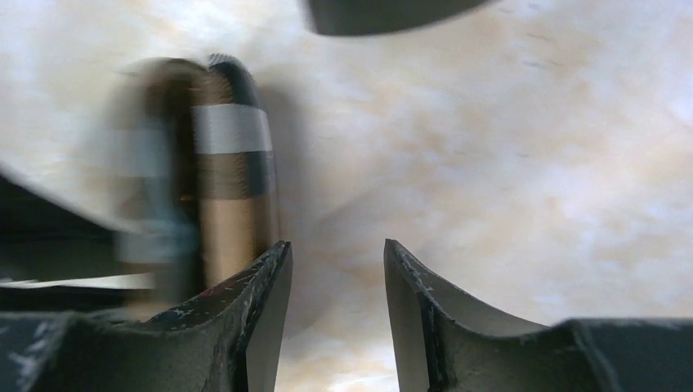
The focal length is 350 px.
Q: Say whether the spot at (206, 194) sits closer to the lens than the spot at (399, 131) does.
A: Yep.
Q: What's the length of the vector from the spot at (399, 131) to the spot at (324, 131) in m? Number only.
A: 0.037
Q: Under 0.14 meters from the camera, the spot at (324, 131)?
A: Nope.
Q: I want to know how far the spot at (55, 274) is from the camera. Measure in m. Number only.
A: 0.158
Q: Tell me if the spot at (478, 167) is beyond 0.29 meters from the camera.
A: Nope.
